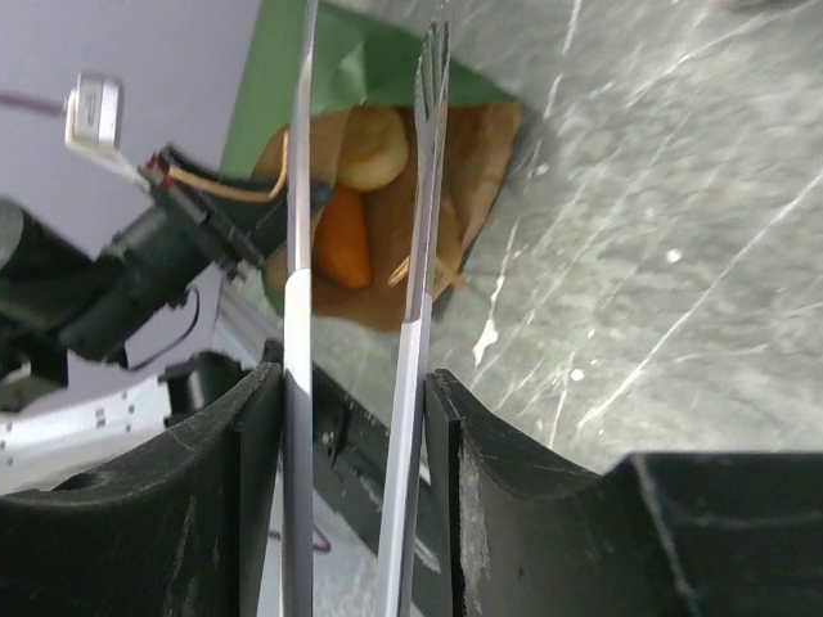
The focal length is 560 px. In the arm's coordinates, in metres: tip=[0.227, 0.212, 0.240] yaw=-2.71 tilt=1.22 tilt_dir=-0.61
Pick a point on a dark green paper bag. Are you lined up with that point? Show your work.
Dark green paper bag: pixel (367, 52)
Where the gripper would land if lowered straight down: (738, 361)
Error right in the image ≈ -0.154 m
Error up in the image ≈ 0.194 m
Image right, in the arm's axes = (cos(yaw), sin(yaw)) = (cos(-2.71), sin(-2.71)) = (-0.908, -0.418)
Image up, in the arm's axes = (-sin(yaw), cos(yaw)) = (0.418, -0.908)
Move = error right * image right + error up * image up = -0.154 * (-0.908, -0.418) + 0.194 * (0.418, -0.908) = (0.221, -0.112) m
New position = tip + move = (0.227, 0.212) + (0.221, -0.112) = (0.448, 0.100) m
Length of the move = sqrt(0.221^2 + (-0.112)^2) = 0.248 m
Lined up (within 0.02 m)? 0.248 >= 0.02, so no
